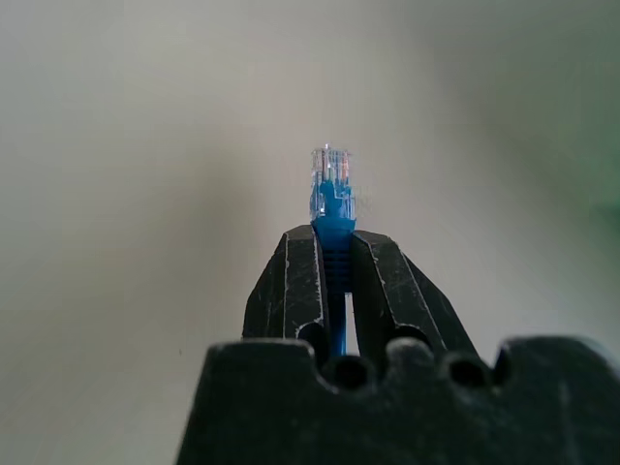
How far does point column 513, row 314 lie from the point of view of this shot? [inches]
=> 4.9 in.
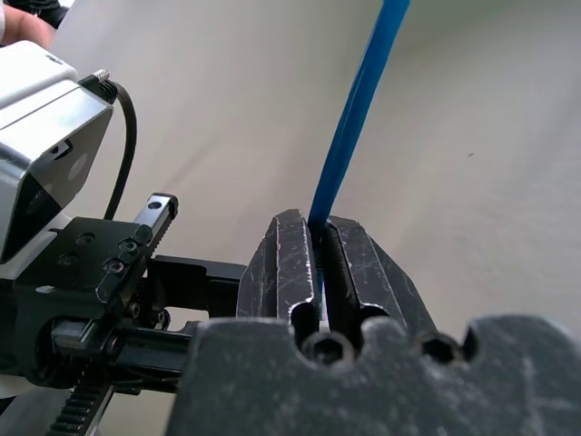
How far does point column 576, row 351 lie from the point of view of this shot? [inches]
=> 1.8 in.
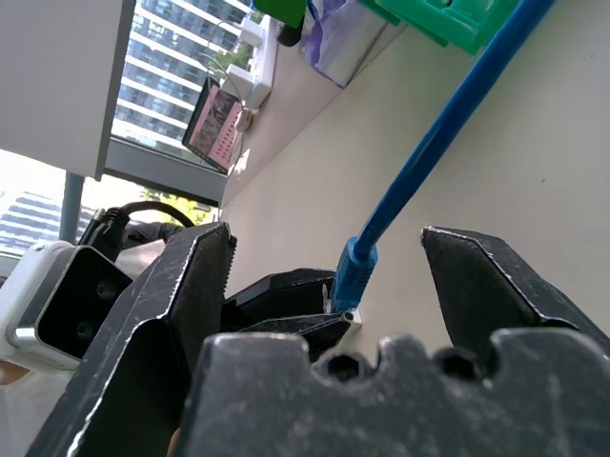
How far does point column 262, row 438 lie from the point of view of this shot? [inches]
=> 1.6 in.
